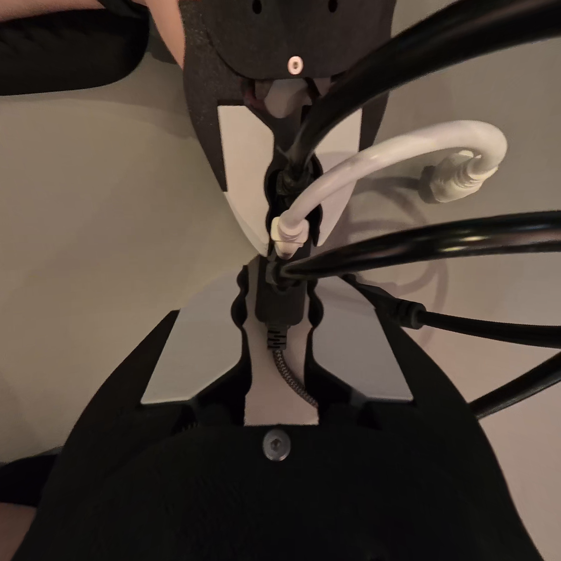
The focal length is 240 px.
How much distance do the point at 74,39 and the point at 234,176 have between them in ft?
0.615

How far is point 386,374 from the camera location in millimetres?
69

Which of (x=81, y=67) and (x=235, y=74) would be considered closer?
(x=235, y=74)

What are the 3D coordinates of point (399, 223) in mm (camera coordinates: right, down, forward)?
(102, -49, 201)

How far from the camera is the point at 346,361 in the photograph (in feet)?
0.240

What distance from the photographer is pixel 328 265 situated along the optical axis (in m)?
0.075

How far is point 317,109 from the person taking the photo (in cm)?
7.4

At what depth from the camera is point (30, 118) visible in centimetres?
20.0

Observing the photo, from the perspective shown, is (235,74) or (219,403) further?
(235,74)

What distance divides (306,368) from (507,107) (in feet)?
0.910

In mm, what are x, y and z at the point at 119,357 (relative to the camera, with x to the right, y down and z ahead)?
(-142, 68, 207)

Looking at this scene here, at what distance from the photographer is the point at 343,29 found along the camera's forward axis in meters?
0.098

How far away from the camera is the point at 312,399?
20.3 cm

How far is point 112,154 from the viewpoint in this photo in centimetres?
20.1

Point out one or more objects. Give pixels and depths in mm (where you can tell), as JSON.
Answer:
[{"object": "narrow black power strip", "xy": [279, 303], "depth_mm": 166}, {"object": "black cord", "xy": [394, 60]}, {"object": "white cord", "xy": [379, 157]}]

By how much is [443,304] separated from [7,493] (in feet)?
1.294

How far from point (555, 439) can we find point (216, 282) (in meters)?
0.319
